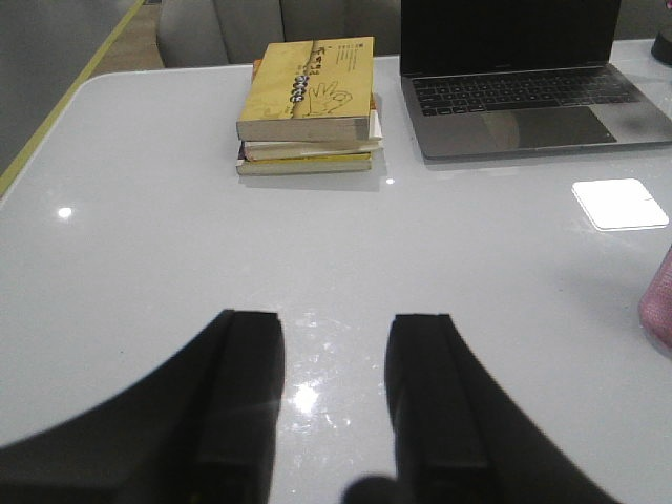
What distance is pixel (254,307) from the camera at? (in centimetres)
It's about 44.7 cm away.
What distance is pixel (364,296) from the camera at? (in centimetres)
It's about 44.9 cm away.
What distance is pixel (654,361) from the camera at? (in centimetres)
It's about 39.0 cm away.
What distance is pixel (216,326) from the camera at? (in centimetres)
It's about 10.6 cm away.
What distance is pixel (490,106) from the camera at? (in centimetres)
It's about 66.6 cm away.
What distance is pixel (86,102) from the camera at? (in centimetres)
It's about 74.2 cm away.
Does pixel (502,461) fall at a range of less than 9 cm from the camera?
Yes.
